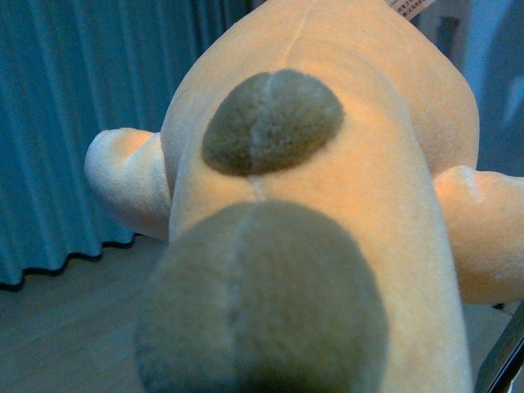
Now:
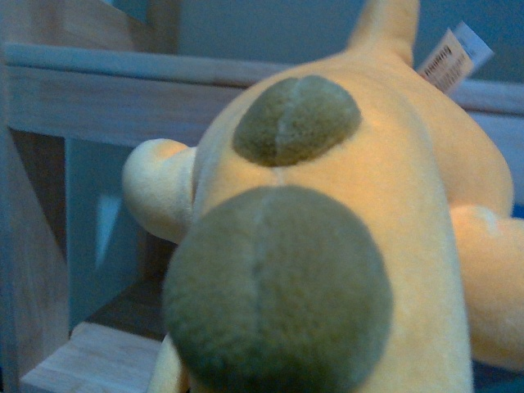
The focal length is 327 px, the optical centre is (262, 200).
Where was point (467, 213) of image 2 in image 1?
moved
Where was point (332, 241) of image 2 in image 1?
moved
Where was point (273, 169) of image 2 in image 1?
moved
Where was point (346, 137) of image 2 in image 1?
moved
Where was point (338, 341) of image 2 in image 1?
on the gripper
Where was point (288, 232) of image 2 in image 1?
moved
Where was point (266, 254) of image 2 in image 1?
moved
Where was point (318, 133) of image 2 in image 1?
moved
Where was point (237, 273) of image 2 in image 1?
moved
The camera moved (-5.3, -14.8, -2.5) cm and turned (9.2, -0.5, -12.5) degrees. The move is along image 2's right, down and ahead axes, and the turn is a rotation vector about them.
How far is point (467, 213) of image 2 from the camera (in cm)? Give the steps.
In image 1: it moved, so can't triangulate
Estimated depth ≈ 10.0 cm
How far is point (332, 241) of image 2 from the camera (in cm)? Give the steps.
In image 1: it moved, so can't triangulate
Estimated depth ≈ 6.0 cm
